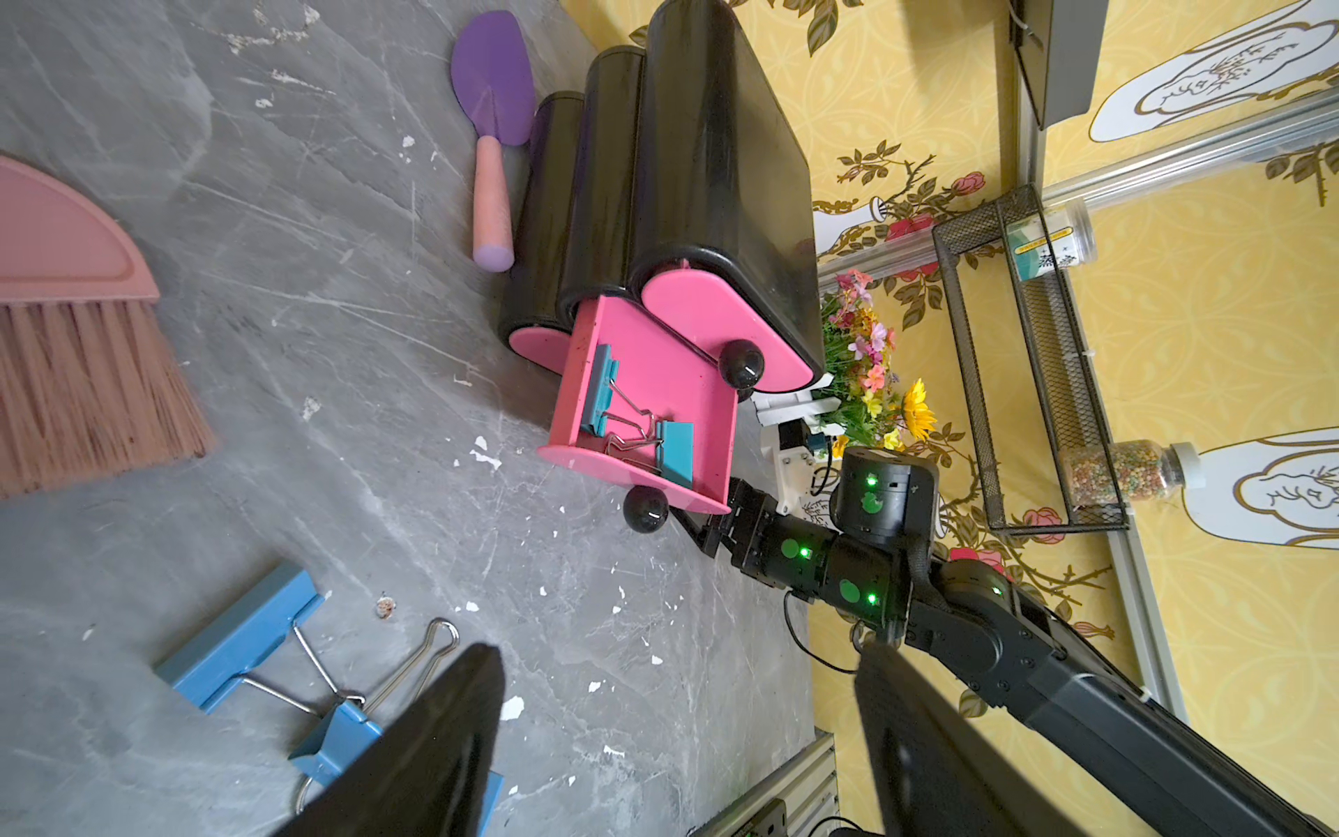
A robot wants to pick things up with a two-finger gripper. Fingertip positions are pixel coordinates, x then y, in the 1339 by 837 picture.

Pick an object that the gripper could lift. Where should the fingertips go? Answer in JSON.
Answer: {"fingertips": [[126, 741], [339, 548]]}

